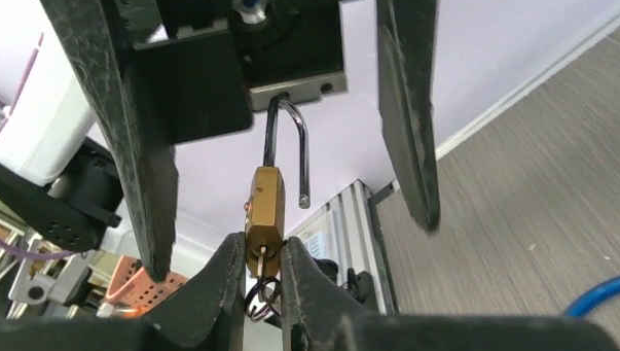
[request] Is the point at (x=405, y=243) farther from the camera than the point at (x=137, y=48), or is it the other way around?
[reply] the point at (x=405, y=243)
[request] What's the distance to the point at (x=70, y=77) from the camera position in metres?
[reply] about 0.303 m
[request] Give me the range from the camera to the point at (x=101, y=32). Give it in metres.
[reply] about 0.142 m
